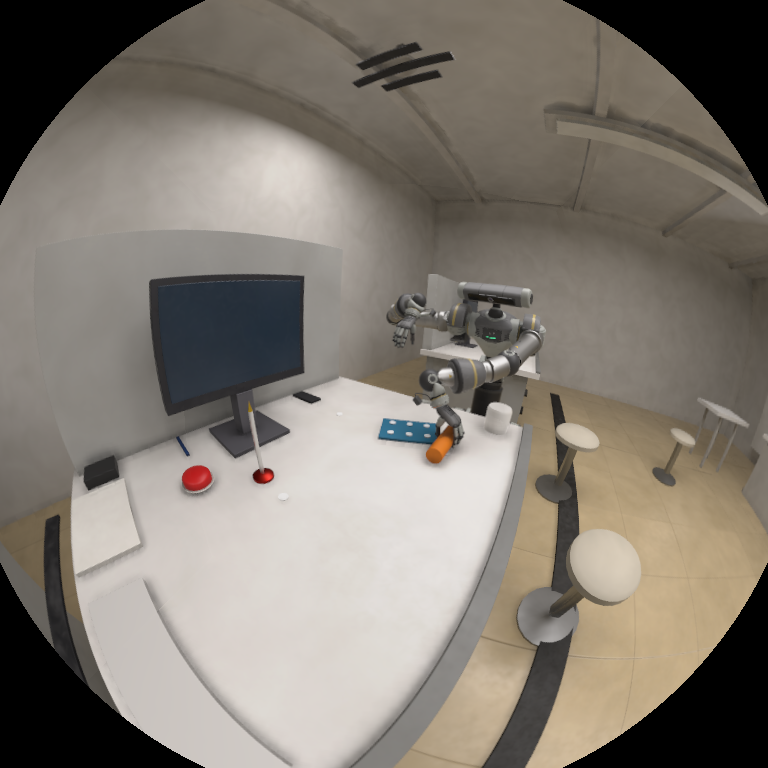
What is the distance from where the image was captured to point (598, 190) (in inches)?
84.75

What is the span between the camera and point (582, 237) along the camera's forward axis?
3.205 metres

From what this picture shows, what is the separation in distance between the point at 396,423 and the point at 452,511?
0.432m

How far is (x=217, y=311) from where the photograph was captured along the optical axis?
0.581 meters

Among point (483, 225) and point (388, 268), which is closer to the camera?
point (388, 268)

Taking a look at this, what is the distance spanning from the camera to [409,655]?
0.719ft

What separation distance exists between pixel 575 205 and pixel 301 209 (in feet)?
14.747

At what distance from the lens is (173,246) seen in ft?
1.717

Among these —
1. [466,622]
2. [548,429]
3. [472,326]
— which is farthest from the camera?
[548,429]

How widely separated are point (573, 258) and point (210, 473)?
18.353 feet

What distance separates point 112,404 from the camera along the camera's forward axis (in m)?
0.460

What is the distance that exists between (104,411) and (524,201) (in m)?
6.064

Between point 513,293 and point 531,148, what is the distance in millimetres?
3192

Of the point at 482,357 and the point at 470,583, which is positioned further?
the point at 482,357

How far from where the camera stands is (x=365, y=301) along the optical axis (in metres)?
3.495

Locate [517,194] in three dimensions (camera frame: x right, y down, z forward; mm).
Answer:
(2509, -3562, 3399)

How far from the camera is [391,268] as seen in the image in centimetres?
382.9

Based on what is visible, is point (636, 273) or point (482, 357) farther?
point (636, 273)

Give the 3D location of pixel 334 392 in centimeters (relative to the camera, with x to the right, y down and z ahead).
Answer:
(-23.5, 4.0, 119.5)

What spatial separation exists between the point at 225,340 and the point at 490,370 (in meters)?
0.819

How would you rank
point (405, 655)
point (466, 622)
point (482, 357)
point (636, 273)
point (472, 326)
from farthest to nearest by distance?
point (636, 273) → point (482, 357) → point (472, 326) → point (466, 622) → point (405, 655)

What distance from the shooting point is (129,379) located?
506mm

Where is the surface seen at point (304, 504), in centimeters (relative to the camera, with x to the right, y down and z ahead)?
(-18.3, 27.8, 52.4)
